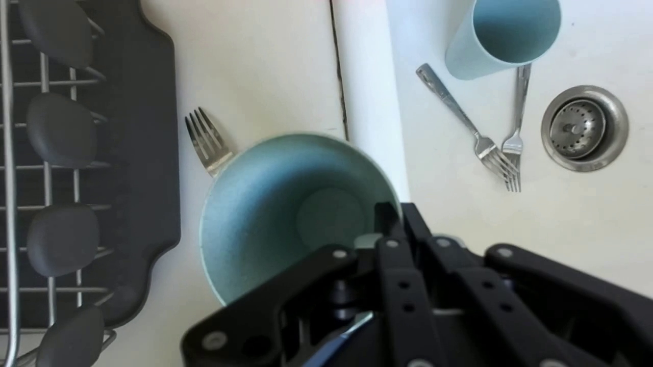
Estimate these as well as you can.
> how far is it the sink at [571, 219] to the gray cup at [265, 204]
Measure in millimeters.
approx 447 mm
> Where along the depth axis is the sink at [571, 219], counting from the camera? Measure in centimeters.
Maybe 48.5 cm.
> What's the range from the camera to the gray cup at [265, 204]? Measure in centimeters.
I'd estimate 20.8 cm.
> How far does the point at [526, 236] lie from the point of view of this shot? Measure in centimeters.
Looks like 48.3 cm.
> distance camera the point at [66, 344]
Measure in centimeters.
It's about 20.4 cm away.
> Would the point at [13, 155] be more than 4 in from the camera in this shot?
yep
